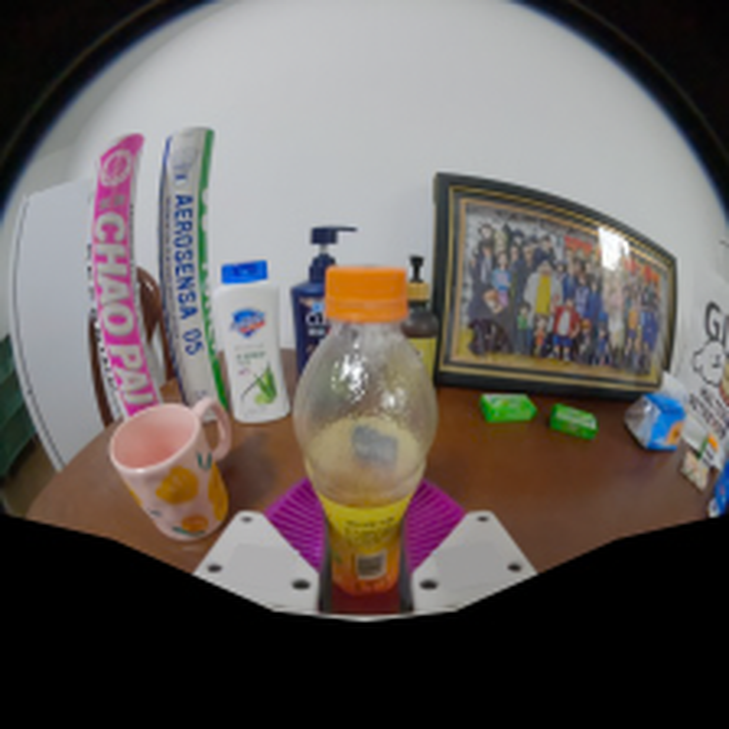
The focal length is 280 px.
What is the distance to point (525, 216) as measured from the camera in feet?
1.235

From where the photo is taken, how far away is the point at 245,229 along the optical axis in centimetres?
51.6

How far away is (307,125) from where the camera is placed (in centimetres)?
41.1

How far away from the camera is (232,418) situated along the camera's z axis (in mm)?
365

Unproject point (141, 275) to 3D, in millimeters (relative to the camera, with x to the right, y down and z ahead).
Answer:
(-512, -201, 467)

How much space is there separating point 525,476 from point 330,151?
2.023 ft

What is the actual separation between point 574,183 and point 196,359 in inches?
29.02

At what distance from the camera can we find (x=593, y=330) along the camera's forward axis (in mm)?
392

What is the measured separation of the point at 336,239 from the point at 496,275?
26.6 cm

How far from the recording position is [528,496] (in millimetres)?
242

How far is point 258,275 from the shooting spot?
0.974ft

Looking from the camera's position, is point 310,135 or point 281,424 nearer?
point 281,424

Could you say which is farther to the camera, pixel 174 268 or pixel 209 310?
pixel 209 310

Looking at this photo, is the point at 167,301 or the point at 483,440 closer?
the point at 167,301

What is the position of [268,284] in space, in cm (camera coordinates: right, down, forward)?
(-11.2, -9.0, 30.5)

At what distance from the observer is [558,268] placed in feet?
1.262

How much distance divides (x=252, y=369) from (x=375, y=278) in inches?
11.45
